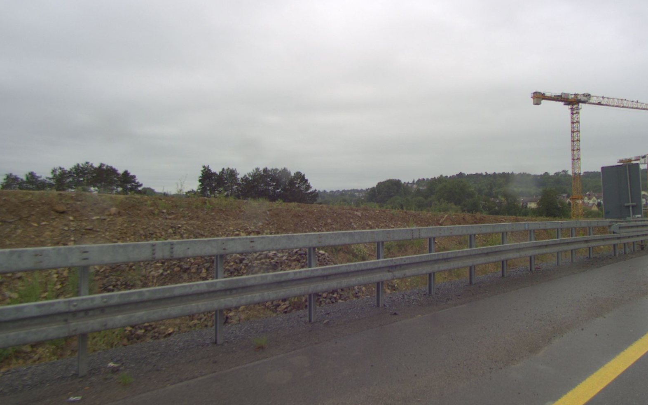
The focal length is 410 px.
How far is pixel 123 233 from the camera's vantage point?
32.9 feet

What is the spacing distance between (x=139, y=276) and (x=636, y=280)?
9.93 meters

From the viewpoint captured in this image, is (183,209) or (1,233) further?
(183,209)

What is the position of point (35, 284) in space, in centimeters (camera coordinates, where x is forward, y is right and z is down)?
(718, -490, 134)

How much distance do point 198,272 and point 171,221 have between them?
3.07 m

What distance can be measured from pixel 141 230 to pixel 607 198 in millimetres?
16367

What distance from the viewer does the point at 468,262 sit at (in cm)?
719

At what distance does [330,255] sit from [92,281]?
5365 millimetres

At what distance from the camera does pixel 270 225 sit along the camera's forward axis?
1298cm

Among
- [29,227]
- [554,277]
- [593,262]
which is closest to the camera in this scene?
[554,277]

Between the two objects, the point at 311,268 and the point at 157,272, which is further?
the point at 311,268

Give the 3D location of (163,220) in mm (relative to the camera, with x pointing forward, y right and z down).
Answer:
(11141, -4291, 467)

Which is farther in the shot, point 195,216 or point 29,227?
point 195,216

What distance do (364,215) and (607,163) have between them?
9.66 metres

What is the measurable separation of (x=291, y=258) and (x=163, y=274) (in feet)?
8.87

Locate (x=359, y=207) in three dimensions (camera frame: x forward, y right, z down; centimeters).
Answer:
(1746, 150, 20)

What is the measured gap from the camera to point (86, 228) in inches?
384

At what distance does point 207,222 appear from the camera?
11810 millimetres

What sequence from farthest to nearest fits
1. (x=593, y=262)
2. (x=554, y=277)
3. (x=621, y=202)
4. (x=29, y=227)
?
(x=621, y=202)
(x=593, y=262)
(x=29, y=227)
(x=554, y=277)

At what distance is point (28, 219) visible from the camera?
30.8 feet

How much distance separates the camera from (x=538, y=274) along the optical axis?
29.4 feet

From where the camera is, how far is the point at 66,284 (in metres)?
8.13

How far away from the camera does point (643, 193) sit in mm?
14613
